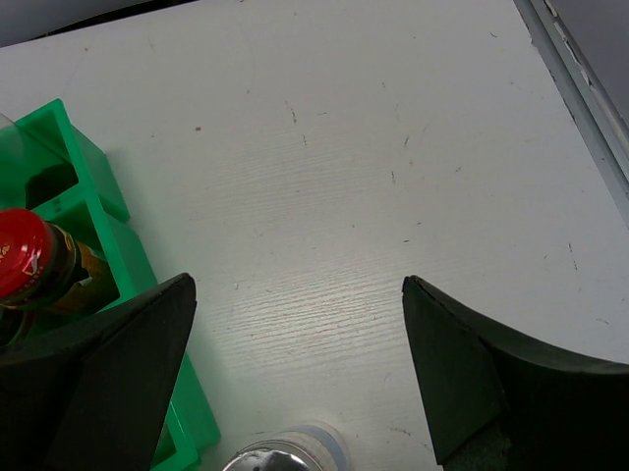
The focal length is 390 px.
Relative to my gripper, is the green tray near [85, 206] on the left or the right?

left

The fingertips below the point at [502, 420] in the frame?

no

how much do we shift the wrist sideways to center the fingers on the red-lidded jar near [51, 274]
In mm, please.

173 mm to the left

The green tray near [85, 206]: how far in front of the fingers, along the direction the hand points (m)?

0.153 m

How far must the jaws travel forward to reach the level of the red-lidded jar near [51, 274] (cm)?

6.3 cm

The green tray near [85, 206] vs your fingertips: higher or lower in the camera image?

higher

